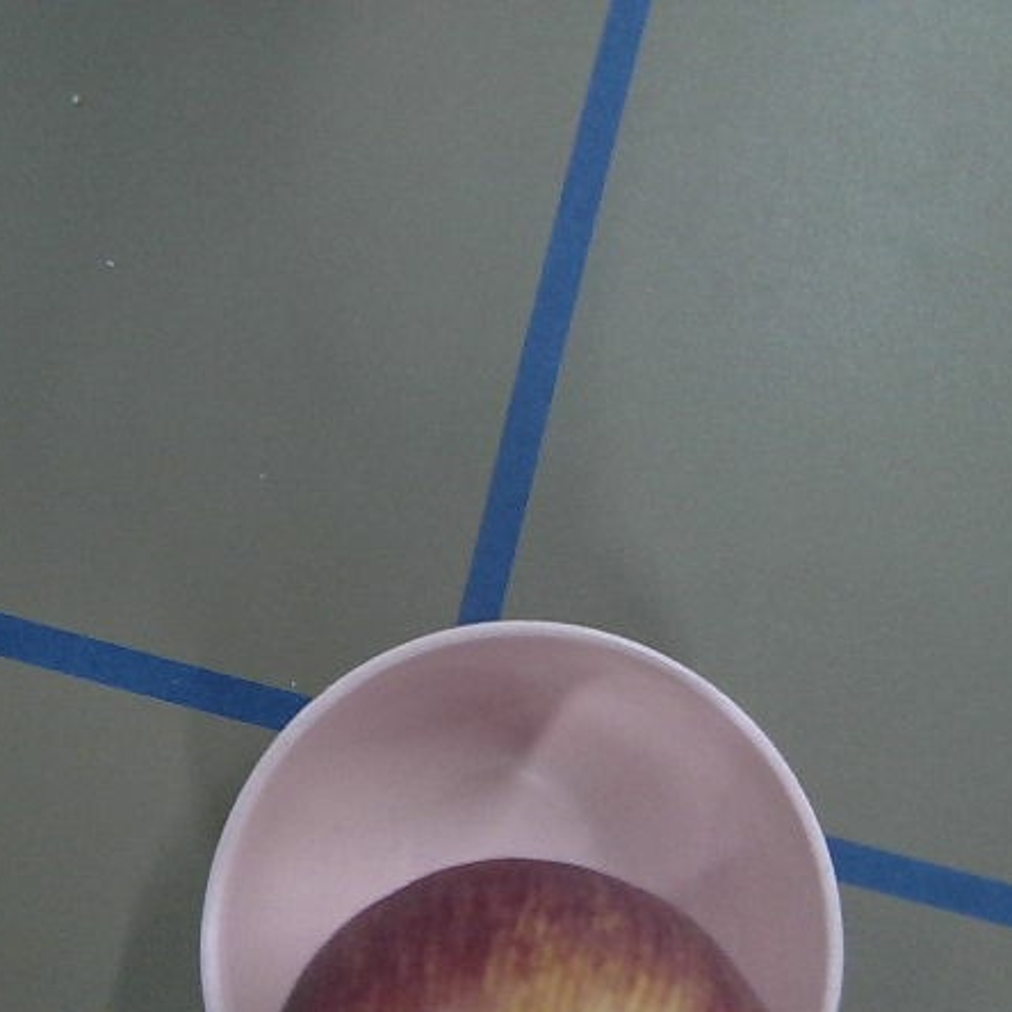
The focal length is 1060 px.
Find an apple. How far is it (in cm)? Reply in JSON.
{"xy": [534, 994], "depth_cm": 13.9}
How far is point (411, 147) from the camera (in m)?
0.262
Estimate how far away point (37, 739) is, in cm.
25.1
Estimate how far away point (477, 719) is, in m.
0.235
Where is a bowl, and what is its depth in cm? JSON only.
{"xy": [397, 789], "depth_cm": 23.6}
